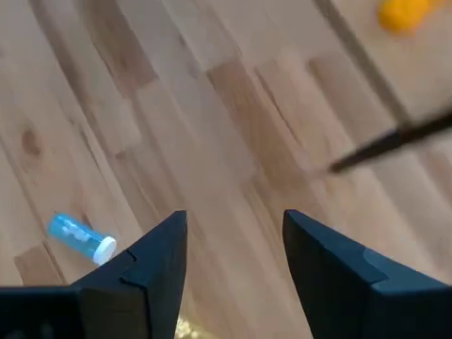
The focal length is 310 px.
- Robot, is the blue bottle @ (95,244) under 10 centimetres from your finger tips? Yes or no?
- No
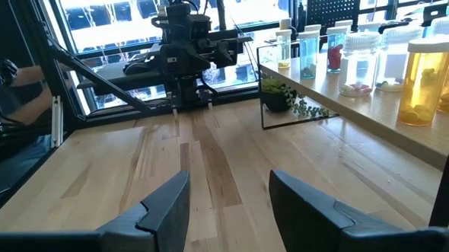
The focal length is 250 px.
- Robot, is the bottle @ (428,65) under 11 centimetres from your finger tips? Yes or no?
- No
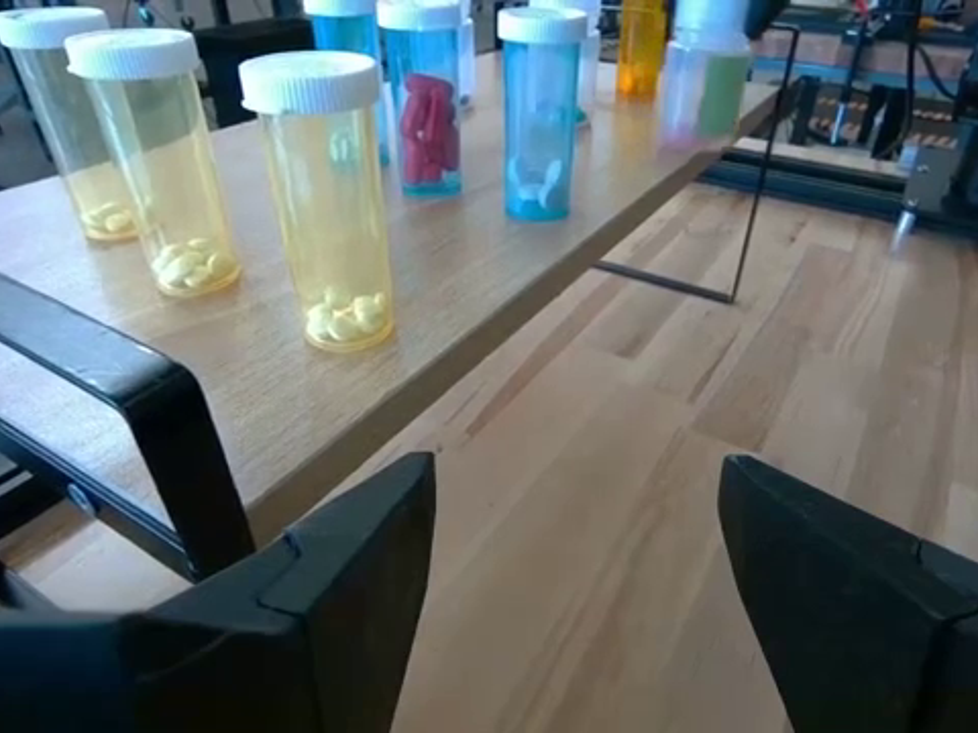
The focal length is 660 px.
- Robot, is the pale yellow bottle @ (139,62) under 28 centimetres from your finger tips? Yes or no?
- Yes
